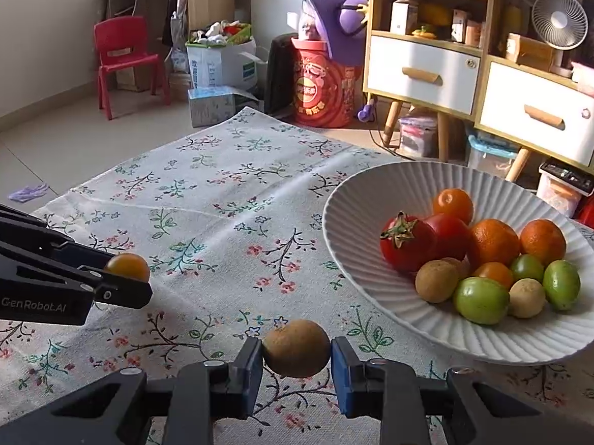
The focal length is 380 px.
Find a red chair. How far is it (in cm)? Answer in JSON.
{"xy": [126, 56], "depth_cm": 164.3}
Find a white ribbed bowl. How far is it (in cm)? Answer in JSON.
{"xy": [501, 345], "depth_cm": 17.0}
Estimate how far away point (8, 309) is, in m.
0.113
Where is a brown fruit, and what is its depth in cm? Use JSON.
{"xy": [296, 348], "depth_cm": 13.0}
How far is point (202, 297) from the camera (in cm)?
24.2
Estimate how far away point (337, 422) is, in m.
0.174
